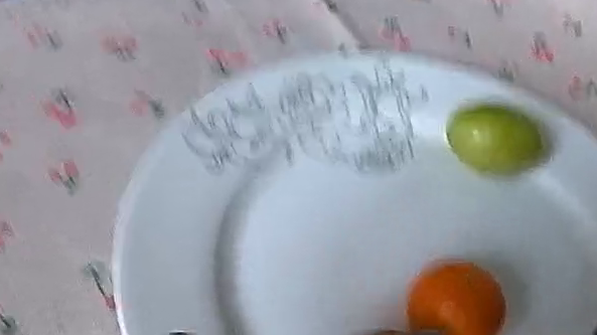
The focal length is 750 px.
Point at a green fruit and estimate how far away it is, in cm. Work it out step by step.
Pixel: (490, 138)
Edge pixels: (495, 105), (495, 174)
Span in the image = 174 - 105 = 69 px
Physical span ≈ 2.6 cm
Distance = focal length * physical span / span in the image = 750 * 2.6 / 69 = 28.3 cm
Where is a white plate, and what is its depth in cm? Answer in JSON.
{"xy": [284, 215], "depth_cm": 25.2}
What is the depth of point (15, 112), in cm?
26.6
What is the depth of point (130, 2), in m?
0.32
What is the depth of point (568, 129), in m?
0.30
